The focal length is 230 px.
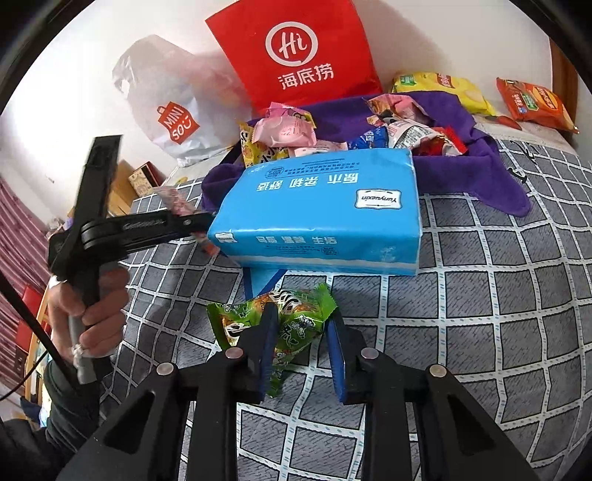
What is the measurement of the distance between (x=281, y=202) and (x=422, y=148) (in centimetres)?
15.7

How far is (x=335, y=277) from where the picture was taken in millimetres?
172

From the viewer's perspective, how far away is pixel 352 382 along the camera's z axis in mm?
69

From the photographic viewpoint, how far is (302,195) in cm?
14.9

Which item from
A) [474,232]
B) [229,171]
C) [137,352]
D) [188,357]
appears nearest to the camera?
[474,232]

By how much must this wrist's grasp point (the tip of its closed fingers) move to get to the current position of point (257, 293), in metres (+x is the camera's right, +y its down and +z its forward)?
(-0.037, -0.001, 0.059)

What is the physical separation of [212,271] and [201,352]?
0.275ft

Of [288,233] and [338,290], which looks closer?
[288,233]

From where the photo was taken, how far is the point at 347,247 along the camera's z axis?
0.443 feet

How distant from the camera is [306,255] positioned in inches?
6.17

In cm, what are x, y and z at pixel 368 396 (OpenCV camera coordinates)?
(2.3, 4.9, 6.4)

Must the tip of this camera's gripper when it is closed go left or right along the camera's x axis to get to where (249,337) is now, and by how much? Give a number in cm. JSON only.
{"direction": "left", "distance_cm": 2.3}

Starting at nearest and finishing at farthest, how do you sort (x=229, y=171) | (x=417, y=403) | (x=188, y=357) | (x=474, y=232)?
1. (x=417, y=403)
2. (x=474, y=232)
3. (x=188, y=357)
4. (x=229, y=171)

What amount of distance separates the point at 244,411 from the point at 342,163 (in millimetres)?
186

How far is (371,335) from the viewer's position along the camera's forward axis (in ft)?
0.447

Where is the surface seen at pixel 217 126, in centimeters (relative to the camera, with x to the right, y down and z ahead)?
(-16.3, -24.4, 37.5)

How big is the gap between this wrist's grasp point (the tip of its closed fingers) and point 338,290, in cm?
4.5

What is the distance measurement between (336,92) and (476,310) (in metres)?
0.357

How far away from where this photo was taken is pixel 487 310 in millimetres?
112

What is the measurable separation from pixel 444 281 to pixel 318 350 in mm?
100

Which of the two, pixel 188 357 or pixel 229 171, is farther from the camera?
pixel 229 171

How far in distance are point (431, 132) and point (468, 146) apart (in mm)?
44

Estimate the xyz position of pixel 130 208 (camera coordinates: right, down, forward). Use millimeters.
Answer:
(-720, -184, 753)

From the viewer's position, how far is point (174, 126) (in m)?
0.373

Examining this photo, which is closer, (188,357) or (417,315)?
(417,315)

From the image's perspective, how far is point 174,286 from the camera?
0.231m

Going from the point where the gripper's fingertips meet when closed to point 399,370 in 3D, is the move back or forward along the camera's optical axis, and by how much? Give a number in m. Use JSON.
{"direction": "back", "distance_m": 0.062}
